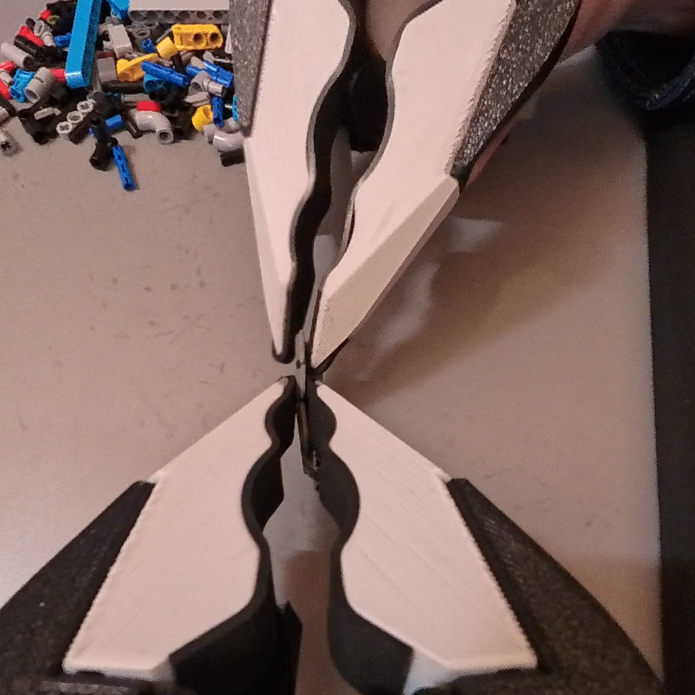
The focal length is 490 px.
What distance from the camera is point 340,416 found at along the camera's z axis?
0.12m

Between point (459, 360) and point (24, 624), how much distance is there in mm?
166

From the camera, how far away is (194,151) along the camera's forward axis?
0.799 feet

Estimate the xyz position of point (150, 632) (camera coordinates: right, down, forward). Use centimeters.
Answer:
(-2.7, 3.9, 5.9)

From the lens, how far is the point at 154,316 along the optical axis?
7.68 inches

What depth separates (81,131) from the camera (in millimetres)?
240

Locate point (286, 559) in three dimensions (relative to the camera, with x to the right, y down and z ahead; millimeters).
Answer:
(-20, 70, 150)

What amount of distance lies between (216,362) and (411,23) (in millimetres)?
118

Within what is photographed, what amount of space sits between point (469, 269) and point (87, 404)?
0.16 meters

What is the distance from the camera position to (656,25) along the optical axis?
0.23m

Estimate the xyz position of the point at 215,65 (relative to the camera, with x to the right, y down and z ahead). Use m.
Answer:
(-0.064, -0.130, 0.255)

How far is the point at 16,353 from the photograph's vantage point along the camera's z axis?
18.1 cm

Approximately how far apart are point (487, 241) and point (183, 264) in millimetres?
131

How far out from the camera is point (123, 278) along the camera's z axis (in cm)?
20.3

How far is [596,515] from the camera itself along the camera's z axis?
0.553 feet

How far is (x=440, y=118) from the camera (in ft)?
0.46
